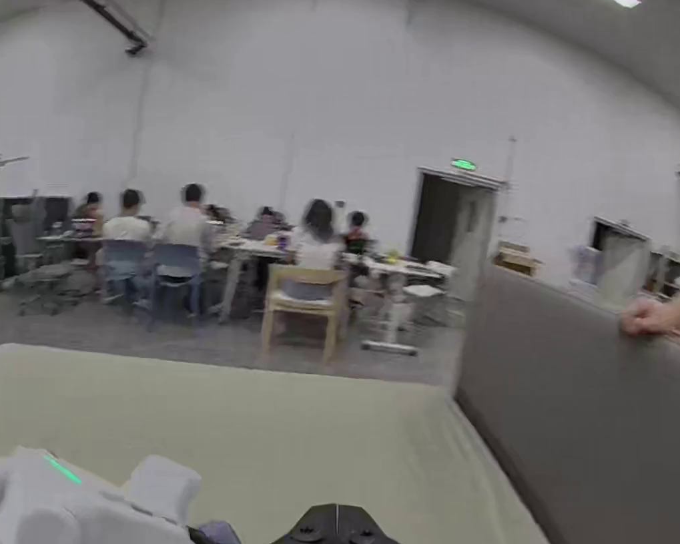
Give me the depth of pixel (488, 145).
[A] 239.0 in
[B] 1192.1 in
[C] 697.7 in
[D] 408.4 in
A
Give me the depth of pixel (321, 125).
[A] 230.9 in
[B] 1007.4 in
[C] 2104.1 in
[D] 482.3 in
A
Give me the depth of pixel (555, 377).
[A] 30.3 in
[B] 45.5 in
A
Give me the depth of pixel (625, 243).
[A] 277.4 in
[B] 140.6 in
A
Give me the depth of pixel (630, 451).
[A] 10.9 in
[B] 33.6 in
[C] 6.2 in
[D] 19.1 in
D
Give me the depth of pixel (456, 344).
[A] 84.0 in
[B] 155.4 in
B
